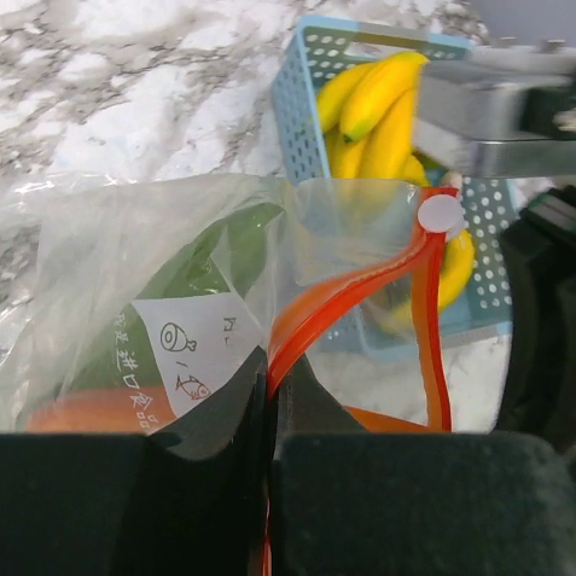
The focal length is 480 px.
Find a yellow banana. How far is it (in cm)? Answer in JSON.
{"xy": [394, 75], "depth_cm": 40.1}
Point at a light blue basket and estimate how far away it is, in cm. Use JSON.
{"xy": [332, 41], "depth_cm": 42.1}
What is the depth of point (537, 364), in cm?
16.2
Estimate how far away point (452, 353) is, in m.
0.506
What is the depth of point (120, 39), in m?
0.411
